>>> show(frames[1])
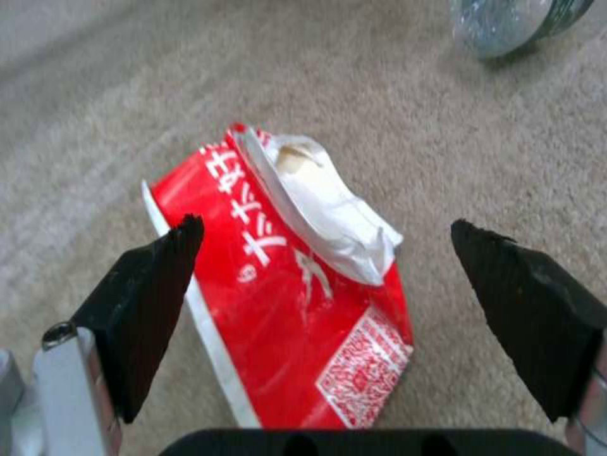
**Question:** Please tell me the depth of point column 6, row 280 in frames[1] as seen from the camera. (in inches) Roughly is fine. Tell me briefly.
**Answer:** It's roughly 8 inches from the lens.

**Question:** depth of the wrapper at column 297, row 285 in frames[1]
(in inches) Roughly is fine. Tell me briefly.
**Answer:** 6 inches.

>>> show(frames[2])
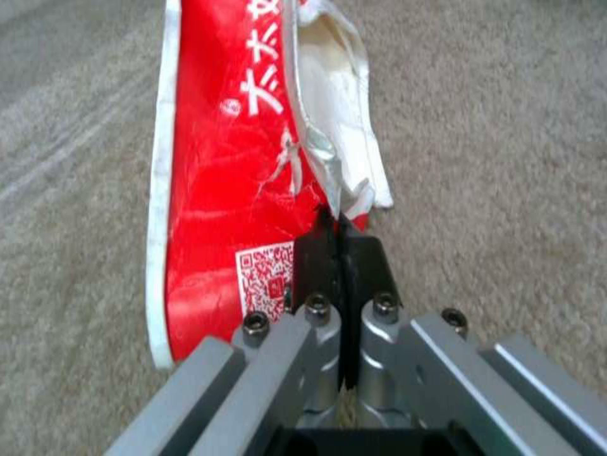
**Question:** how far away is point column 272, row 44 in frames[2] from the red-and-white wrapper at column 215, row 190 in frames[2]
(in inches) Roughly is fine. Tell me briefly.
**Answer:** Looks like 3 inches.

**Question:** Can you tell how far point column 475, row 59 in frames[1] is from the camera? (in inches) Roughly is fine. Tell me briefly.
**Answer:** 10 inches from the camera.

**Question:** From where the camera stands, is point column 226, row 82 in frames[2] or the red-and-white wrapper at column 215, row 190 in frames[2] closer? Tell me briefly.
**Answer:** Going with the red-and-white wrapper at column 215, row 190 in frames[2].

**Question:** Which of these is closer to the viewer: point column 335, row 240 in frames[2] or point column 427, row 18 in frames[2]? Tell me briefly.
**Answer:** Closer: point column 335, row 240 in frames[2]

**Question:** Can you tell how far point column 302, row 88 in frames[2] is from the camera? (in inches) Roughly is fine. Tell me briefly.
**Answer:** Around 6 inches.

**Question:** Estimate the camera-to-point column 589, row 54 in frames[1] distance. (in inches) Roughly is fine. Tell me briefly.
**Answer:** It's about 9 inches away.

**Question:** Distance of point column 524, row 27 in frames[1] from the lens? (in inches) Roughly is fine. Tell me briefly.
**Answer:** Somewhere near 8 inches.

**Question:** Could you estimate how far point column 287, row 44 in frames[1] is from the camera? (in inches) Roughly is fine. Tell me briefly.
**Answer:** I'd say 11 inches.

